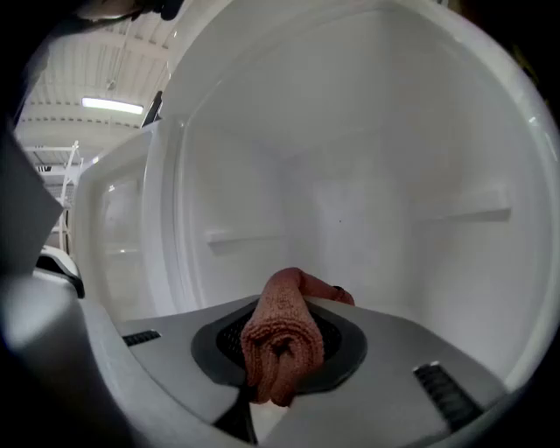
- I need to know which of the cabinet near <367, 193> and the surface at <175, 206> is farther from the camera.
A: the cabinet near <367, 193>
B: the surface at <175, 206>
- A
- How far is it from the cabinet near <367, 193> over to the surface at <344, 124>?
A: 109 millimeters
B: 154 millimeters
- A
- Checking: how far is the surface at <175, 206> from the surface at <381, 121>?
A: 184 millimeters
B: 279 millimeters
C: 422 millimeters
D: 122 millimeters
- B
